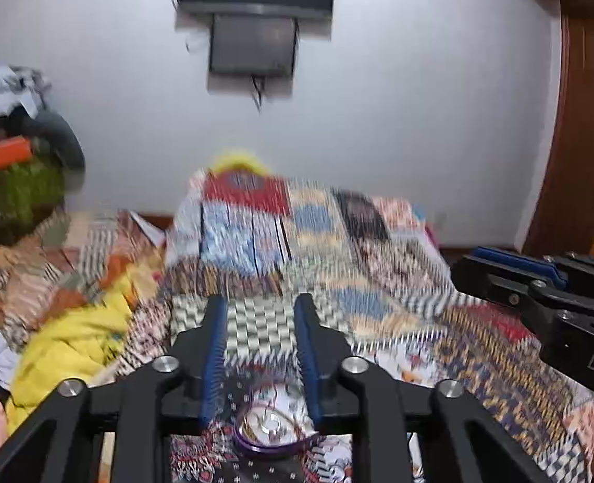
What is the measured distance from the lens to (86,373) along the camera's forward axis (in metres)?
0.370

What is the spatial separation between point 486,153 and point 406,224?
1.298 metres

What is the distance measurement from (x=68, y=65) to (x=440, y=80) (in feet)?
6.644

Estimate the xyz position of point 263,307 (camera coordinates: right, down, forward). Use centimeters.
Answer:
(-5.0, 10.2, 48.8)

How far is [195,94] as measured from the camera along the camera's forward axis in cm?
138.6

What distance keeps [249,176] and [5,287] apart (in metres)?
0.784

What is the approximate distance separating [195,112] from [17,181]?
36.96 inches

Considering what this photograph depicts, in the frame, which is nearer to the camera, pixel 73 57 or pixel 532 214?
pixel 73 57

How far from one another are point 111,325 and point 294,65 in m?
1.334

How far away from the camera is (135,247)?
0.952 m

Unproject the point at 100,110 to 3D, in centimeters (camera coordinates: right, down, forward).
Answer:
(-99.6, -67.0, 131.8)

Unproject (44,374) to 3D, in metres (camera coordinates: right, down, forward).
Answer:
(-0.365, 0.207, 0.334)

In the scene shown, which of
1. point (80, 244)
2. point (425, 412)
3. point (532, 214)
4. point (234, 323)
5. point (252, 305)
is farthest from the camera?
point (532, 214)

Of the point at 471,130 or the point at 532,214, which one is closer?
the point at 471,130

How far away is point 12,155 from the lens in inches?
37.27

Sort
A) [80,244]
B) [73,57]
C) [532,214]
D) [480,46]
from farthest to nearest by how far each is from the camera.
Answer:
[532,214] → [480,46] → [73,57] → [80,244]

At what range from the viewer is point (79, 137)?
1356mm

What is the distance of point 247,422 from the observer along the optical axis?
294 millimetres

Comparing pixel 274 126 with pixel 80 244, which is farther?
pixel 274 126

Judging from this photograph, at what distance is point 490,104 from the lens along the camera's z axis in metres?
1.601

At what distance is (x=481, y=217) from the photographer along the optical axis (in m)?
1.982

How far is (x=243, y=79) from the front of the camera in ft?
4.553

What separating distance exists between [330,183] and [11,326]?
156.7 centimetres
